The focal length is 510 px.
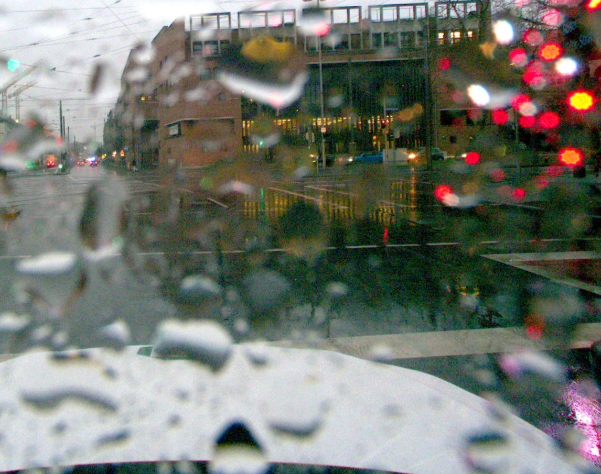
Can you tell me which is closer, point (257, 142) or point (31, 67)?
point (31, 67)

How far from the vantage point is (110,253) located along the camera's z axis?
7575 mm

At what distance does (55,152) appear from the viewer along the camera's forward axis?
169 feet

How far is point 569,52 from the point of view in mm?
14223

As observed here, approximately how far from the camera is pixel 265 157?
65317mm

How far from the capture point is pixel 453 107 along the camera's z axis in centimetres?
6941

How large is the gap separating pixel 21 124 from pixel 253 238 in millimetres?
5797

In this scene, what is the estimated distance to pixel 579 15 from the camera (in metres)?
13.9

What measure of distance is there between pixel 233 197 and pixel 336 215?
25.5m

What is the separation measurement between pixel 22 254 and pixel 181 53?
6079cm

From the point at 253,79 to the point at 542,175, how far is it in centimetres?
5393

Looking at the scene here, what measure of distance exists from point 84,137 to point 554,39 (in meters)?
49.2

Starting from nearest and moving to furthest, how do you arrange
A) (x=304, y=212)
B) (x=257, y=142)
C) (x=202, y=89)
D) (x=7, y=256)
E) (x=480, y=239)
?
(x=7, y=256) → (x=480, y=239) → (x=304, y=212) → (x=257, y=142) → (x=202, y=89)

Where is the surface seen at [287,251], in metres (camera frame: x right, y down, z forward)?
(-0.26, 0.21, 8.23)

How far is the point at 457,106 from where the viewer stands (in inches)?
2732

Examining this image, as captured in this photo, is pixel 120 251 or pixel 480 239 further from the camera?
pixel 480 239

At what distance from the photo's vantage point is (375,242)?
9248 millimetres

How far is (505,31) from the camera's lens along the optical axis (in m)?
14.4

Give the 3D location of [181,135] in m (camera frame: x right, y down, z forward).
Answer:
(-15.58, -12.94, 64.60)

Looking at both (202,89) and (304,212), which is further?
(202,89)

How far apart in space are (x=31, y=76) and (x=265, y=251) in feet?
21.4

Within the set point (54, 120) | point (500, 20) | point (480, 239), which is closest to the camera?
point (480, 239)

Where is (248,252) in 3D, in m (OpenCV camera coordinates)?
(-0.84, 0.25, 8.08)
